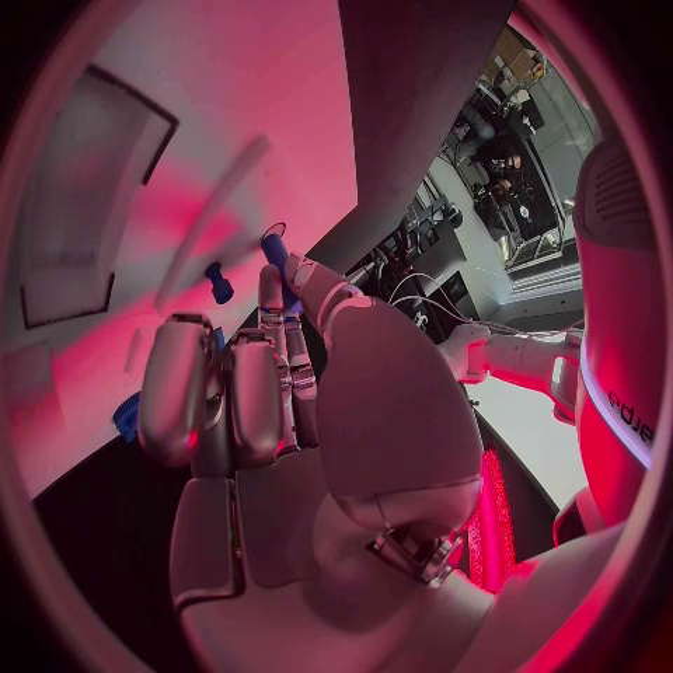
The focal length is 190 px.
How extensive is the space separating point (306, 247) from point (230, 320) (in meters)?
0.116

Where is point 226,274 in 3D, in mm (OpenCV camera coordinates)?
(-80, -38, 129)

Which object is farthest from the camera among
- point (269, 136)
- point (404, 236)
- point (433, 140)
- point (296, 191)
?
point (404, 236)

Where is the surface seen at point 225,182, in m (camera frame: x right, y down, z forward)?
(-0.051, -0.059, 0.071)

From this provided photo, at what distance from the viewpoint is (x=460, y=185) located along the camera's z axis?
6.906 feet

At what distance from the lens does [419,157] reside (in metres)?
0.205

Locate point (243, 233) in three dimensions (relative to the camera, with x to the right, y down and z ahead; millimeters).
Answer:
(-57, -53, 108)

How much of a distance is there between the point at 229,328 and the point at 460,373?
0.479m

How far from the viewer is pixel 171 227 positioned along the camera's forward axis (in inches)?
2.56

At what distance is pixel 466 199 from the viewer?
2.155m

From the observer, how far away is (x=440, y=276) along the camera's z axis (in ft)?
4.260

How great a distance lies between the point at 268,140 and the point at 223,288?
75 mm

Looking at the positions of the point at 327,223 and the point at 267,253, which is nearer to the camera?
the point at 267,253

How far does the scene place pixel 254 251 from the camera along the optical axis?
135mm

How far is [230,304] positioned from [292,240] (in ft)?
0.271

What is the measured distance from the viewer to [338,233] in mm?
258

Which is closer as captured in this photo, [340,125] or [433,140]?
[340,125]

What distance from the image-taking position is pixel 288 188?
0.357 ft

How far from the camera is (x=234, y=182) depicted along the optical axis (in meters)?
0.074

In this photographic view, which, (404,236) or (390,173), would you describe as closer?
(390,173)

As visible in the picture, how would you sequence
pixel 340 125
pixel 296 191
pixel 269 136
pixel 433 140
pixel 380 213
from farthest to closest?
pixel 380 213
pixel 433 140
pixel 296 191
pixel 340 125
pixel 269 136

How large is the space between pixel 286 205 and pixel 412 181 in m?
0.276

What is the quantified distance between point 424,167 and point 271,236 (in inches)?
11.12
